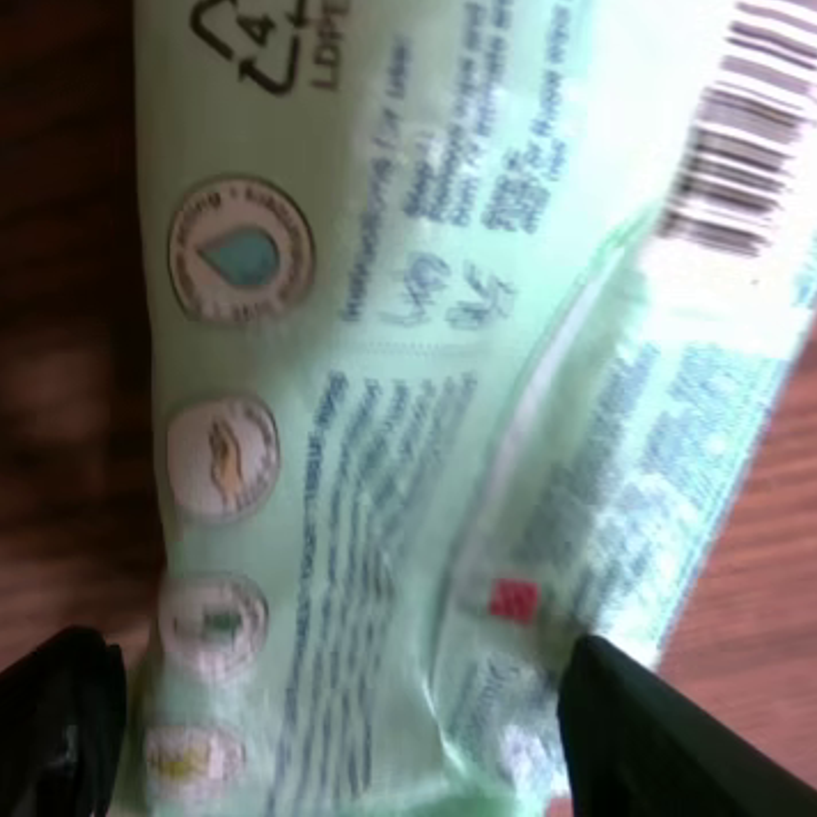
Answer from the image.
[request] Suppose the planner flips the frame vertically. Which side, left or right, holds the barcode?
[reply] right
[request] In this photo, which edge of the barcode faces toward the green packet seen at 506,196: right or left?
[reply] left
